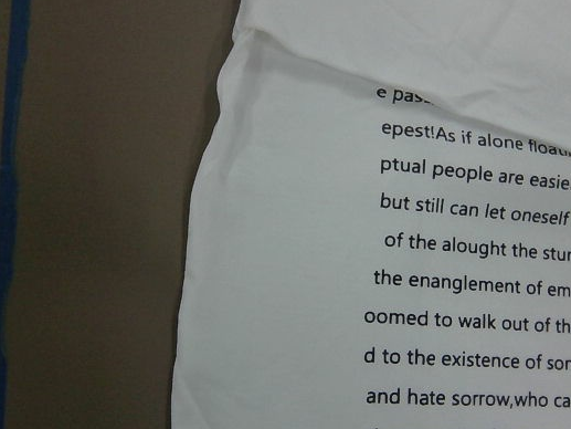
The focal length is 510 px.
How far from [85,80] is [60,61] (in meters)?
0.017

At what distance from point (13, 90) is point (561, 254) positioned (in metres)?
0.322

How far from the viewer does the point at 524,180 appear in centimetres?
30.8

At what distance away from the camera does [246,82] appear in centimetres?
29.4

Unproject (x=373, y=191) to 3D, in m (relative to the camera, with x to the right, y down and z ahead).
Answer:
(0.050, -0.013, 0.294)

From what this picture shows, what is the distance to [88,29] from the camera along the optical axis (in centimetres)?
28.1

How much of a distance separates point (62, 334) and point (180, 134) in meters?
0.123

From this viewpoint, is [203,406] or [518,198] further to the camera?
[518,198]

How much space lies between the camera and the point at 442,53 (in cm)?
30.6

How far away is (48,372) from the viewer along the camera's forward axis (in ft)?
0.861

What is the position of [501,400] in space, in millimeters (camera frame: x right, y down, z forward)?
(122, 105, 291)

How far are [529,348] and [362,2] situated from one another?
0.224 metres

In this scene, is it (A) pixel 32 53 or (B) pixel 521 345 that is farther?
(B) pixel 521 345

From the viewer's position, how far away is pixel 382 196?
29.4 centimetres

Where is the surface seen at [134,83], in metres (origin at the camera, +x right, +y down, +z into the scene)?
(-0.084, -0.073, 0.284)

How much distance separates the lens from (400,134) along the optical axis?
0.979ft

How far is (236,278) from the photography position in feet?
0.916

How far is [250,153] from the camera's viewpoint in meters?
0.288

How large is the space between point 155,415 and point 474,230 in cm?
20.4

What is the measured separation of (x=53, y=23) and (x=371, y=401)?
27.0 cm

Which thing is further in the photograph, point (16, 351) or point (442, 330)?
point (442, 330)
